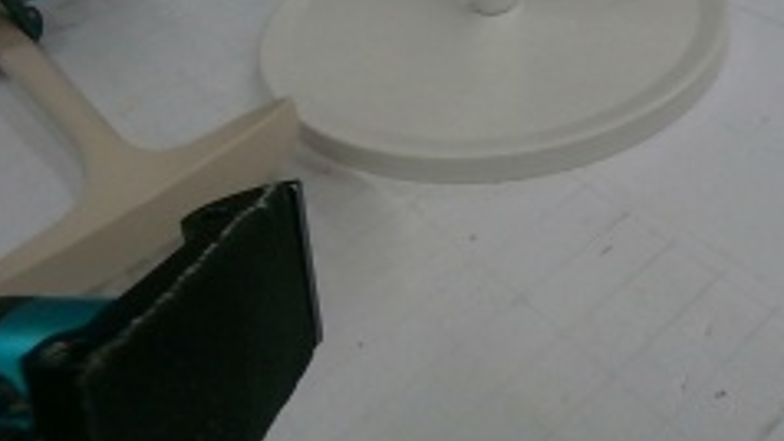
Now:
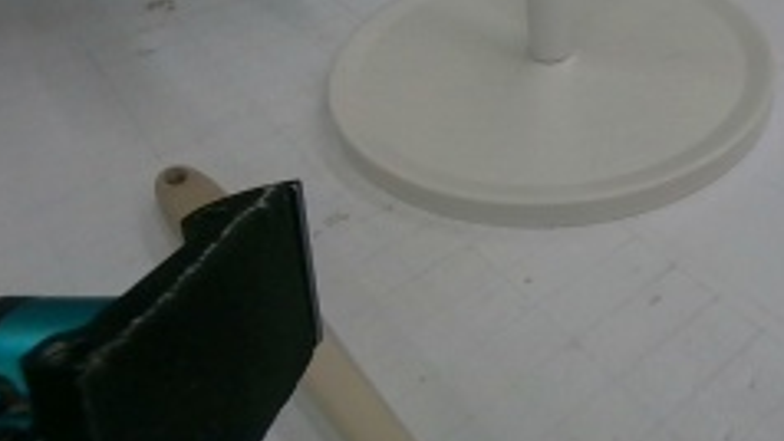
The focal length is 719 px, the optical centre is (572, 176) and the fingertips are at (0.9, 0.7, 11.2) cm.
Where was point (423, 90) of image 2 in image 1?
[359, 49]
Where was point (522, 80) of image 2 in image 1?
[464, 33]
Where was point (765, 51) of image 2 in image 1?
out of view
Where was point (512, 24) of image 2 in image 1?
out of view
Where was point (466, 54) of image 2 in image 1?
[405, 10]
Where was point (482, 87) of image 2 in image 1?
[422, 42]
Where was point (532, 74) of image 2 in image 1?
[474, 26]
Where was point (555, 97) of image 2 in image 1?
[499, 48]
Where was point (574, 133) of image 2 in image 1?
[519, 84]
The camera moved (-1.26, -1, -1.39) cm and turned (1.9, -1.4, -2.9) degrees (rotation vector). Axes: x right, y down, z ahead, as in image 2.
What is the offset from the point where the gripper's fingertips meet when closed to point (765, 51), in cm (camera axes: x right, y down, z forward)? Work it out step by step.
In image 1: out of view, so can't triangulate
Depth ≈ 33.5 cm
Right of the camera = (x − centre x) × depth ÷ focal length = (765 − 572) × 33.5 ÷ 719 = 9.0 cm
Down from the camera = (y − centre y) × depth ÷ focal length = (51 − 176) × 33.5 ÷ 719 = -5.8 cm
Offset = (right, down, depth) − fingertips = (9.0, -5.8, 33.5) − (0.9, 0.7, 11.2) = (8.1, -6.5, 22.3) cm
Is that point where the fingertips would close? no
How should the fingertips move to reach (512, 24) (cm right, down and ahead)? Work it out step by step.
In image 1: out of view, so can't triangulate
Depth ≈ 36.2 cm
Right of the camera = (x − centre x) × depth ÷ focal length = (512 − 572) × 36.2 ÷ 719 = -3.0 cm
Down from the camera = (y − centre y) × depth ÷ focal length = (24 − 176) × 36.2 ÷ 719 = -7.7 cm
Offset = (right, down, depth) − fingertips = (-3.0, -7.7, 36.2) − (0.9, 0.7, 11.2) = (-3.9, -8.4, 25.0) cm
Is that point where the fingertips would close? no
